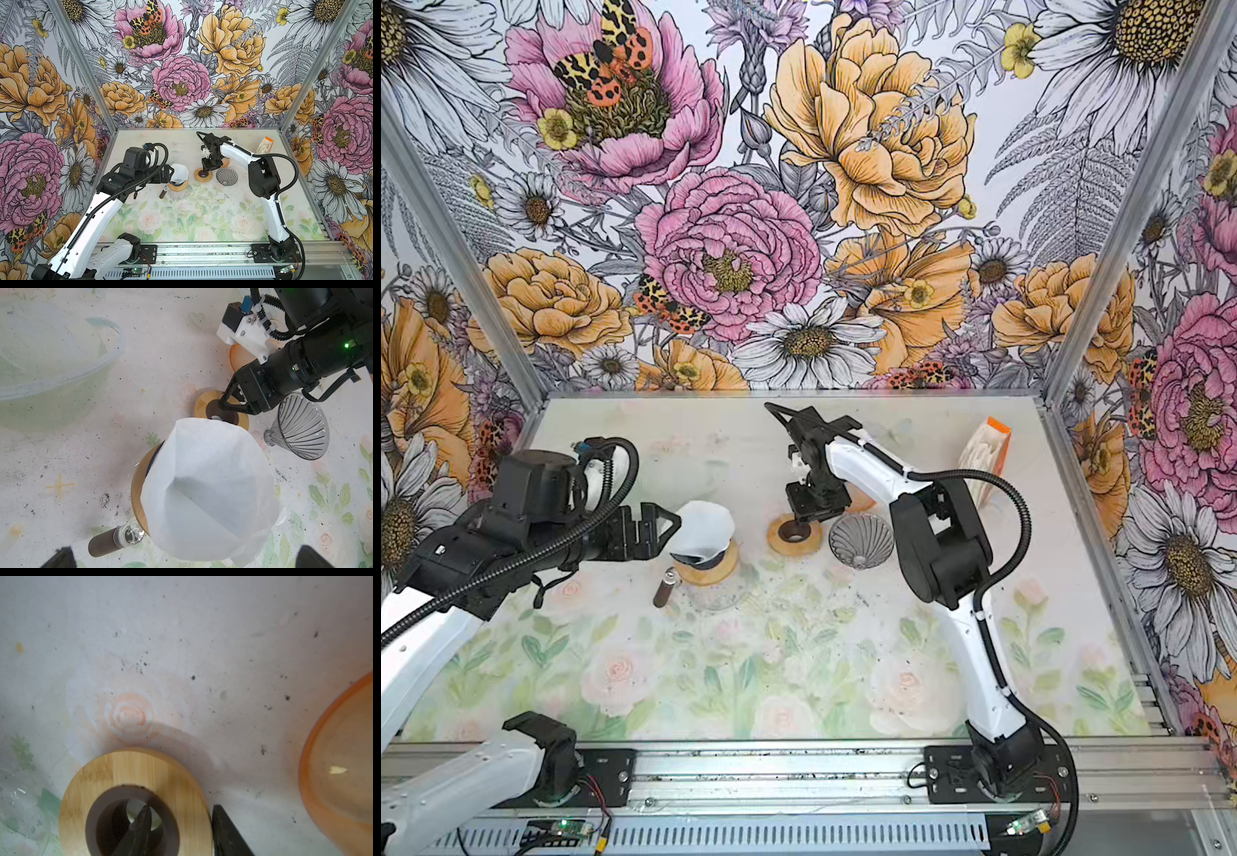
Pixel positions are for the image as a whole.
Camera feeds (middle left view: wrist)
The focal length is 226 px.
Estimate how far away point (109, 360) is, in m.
0.366
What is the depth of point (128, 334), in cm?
39.1
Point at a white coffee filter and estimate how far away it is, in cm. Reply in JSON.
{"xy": [208, 492], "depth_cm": 22.3}
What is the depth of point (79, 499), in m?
0.303
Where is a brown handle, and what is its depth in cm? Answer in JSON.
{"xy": [102, 544], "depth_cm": 24.2}
